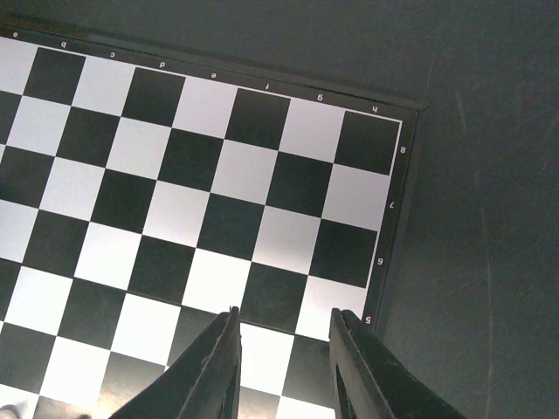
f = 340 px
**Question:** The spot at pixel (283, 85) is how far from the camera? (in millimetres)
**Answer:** 196 millimetres.

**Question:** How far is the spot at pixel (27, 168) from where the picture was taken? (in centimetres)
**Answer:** 19.6 centimetres.

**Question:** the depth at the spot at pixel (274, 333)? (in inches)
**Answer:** 7.1 inches.

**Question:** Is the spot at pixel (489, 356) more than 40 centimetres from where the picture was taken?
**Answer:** No.

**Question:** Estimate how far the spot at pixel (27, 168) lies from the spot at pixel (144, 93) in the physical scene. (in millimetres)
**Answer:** 80 millimetres.

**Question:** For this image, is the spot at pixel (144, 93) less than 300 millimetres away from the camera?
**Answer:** Yes.

